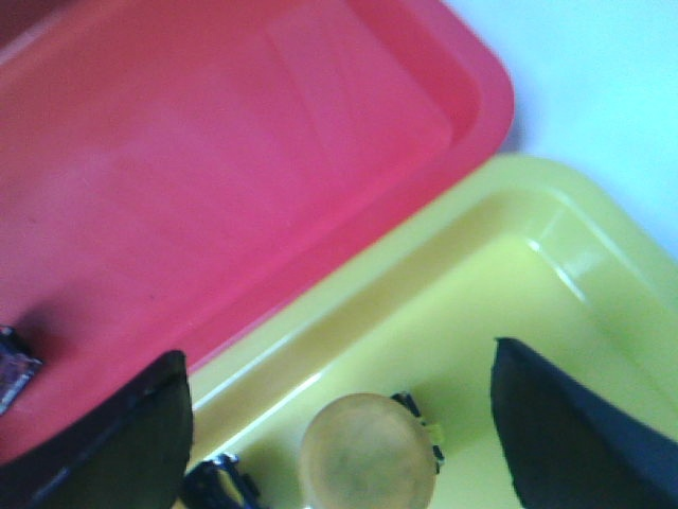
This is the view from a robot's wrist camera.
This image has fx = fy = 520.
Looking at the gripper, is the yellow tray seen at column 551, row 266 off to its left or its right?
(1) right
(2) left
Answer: 1
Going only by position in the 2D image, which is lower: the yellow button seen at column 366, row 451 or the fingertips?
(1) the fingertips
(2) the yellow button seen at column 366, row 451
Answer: 2
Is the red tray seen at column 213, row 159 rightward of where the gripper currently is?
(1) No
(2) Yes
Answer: 1
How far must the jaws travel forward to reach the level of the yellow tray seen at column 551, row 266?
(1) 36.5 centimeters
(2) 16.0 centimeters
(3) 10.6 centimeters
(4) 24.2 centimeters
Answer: 3
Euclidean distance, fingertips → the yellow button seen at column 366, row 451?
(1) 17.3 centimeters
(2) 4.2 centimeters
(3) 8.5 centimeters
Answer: 2
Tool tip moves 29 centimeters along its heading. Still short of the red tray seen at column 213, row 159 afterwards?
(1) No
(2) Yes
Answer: 1
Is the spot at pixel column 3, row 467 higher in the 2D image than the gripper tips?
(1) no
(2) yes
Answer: 1
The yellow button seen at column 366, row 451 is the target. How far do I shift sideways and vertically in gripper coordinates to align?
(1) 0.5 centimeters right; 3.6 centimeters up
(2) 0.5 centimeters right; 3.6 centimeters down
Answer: 2
